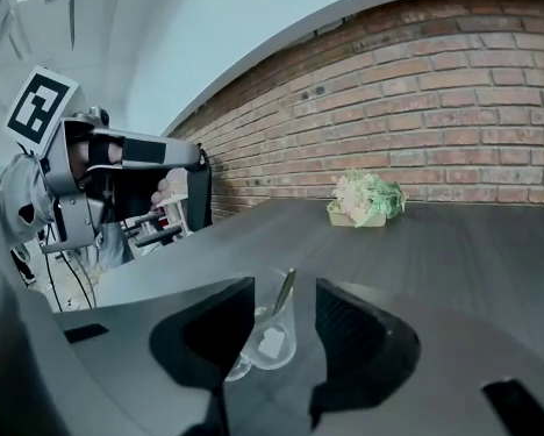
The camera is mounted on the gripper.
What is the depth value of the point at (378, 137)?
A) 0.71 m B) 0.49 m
B

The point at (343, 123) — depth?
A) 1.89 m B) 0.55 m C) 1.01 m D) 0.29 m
B

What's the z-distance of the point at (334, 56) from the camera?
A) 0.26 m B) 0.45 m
B

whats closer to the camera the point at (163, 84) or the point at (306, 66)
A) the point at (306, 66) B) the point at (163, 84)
A

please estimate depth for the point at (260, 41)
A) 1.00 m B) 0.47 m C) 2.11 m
B

